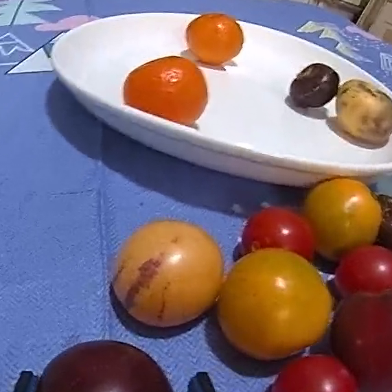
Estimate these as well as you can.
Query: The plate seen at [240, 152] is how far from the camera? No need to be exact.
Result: 181 millimeters
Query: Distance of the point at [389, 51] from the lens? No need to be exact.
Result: 581 millimeters
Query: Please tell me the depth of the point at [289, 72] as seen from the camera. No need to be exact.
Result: 361 millimeters
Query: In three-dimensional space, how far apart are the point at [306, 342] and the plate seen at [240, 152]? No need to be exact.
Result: 85 millimeters
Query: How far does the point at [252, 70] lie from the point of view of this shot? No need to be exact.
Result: 353 millimeters
